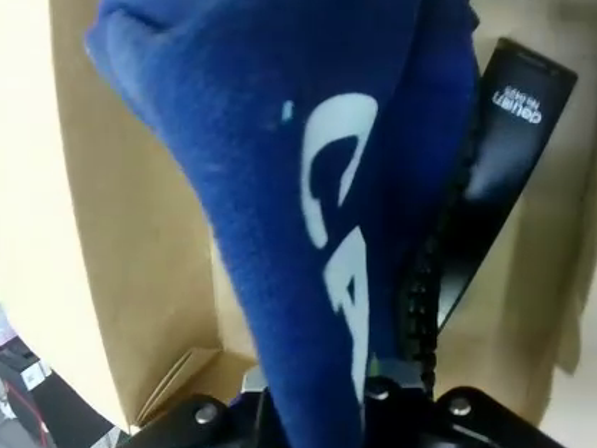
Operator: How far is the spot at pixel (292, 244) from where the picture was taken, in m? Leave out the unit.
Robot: 0.07
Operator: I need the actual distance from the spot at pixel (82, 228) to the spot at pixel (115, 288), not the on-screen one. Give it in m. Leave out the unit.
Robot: 0.04
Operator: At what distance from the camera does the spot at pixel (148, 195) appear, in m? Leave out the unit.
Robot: 0.23
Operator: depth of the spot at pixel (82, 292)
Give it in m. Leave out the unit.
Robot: 0.22
